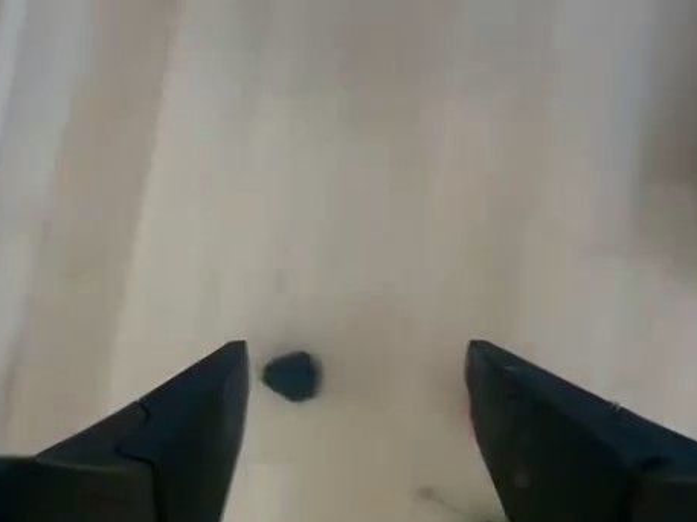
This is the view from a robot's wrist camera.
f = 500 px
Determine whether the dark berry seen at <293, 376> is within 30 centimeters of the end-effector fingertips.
yep
